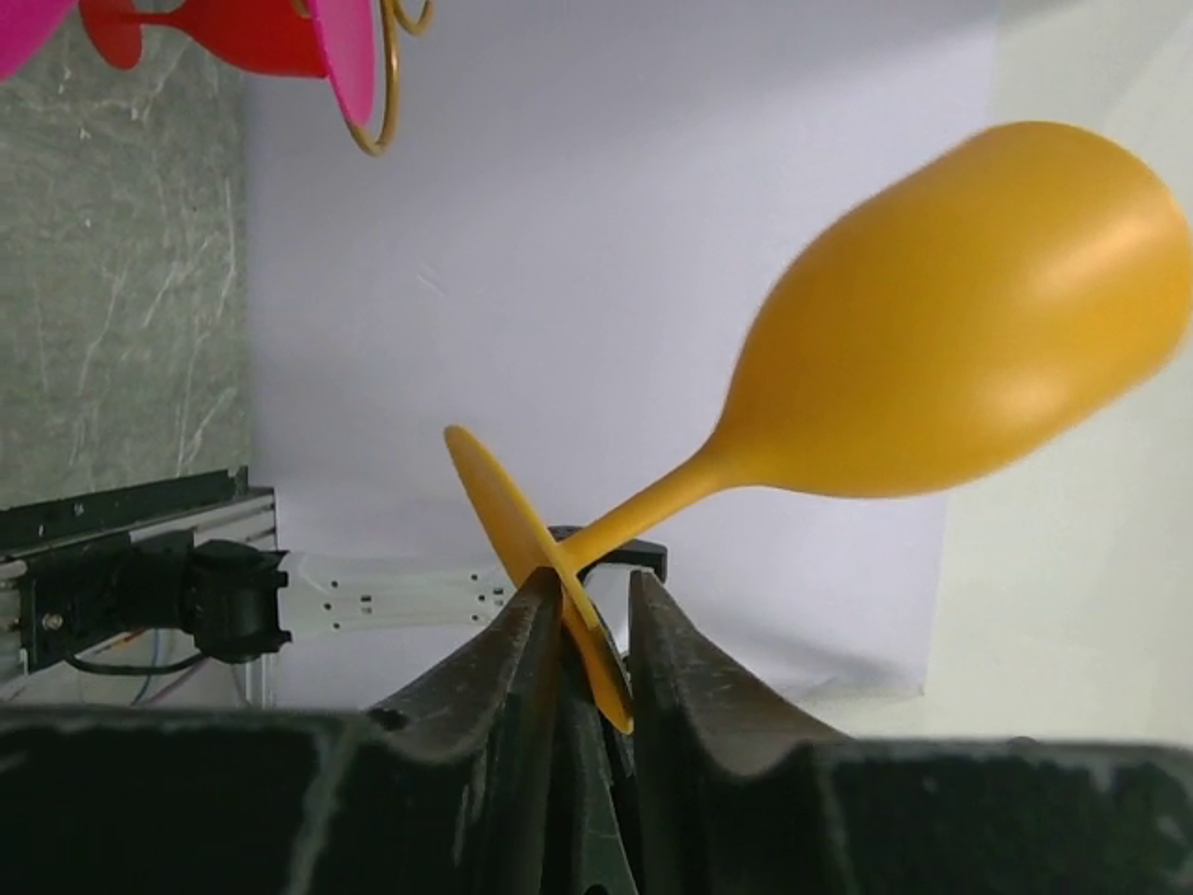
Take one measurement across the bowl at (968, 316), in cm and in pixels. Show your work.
True size ≈ 15.3 cm
Edges: (552, 570), (1147, 167)
Apparent size = √((1147 - 552)² + (570 - 167)²) = 719 px
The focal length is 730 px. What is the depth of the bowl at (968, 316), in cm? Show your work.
Distance = focal length × true size / apparent size = 730 × 15.3 / 719 = 15.5 cm
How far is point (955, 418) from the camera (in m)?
0.163
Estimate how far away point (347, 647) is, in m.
0.099
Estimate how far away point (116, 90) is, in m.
0.594
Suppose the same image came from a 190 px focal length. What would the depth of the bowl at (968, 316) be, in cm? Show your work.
Distance = focal length × true size / apparent size = 190 × 15.3 / 719 = 4.0 cm
